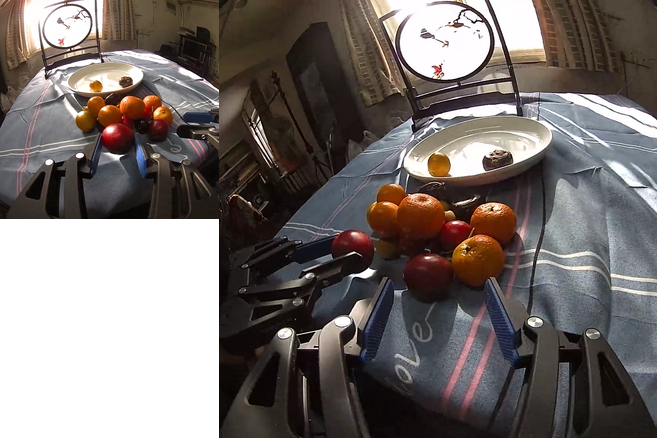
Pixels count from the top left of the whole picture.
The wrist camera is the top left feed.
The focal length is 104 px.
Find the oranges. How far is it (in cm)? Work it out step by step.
Position in the image: (132, 107)
Opposite edges: (120, 104), (144, 111)
Span in pixels = √((144 − 120)² + (111 − 104)²) = 25 px
Real span ≈ 4.3 cm
Distance from the camera = focal length × real span ÷ span in pixels = 104 × 4.3 ÷ 25 = 17.9 cm
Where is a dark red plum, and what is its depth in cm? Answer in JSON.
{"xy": [118, 141], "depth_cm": 10.6}
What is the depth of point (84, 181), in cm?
11.1
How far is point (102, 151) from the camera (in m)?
0.160
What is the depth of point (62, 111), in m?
0.245
